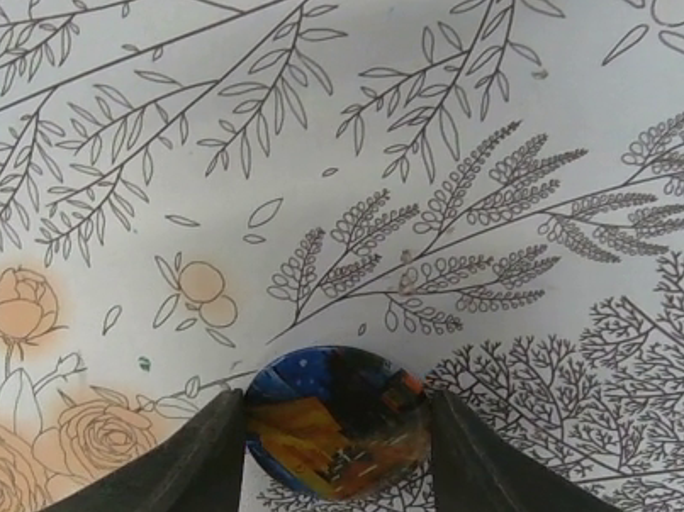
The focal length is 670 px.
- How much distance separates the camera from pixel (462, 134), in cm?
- I'd say 13.2 cm.
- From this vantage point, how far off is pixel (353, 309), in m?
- Roughly 0.145 m from the viewpoint.
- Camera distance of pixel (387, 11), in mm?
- Looks like 127 mm.
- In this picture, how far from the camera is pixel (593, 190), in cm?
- 13.2 cm or so.
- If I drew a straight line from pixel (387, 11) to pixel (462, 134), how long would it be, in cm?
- Roughly 2.7 cm.
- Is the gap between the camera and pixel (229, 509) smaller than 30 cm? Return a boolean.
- true
